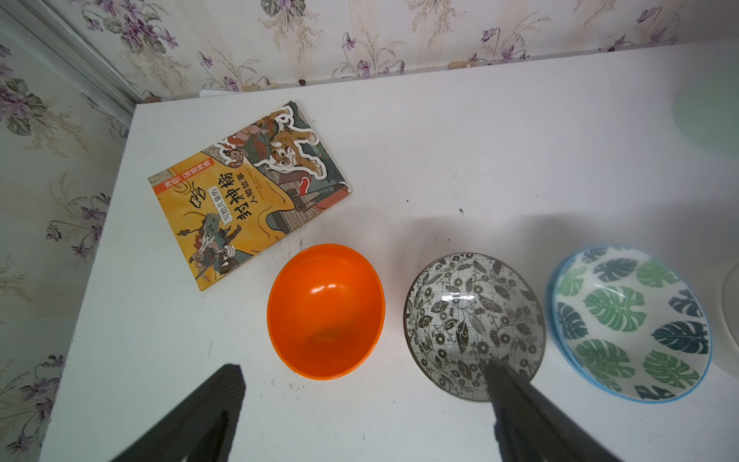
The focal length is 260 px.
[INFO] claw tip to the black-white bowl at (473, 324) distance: 213 mm
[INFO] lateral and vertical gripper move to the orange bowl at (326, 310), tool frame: 42 mm to the left / 117 mm down
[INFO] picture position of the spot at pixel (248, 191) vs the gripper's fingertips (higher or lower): higher
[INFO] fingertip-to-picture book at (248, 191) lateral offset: 163 mm to the left
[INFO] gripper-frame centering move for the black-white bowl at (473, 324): 113 mm to the right / 118 mm down
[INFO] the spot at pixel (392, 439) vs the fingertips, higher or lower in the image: lower
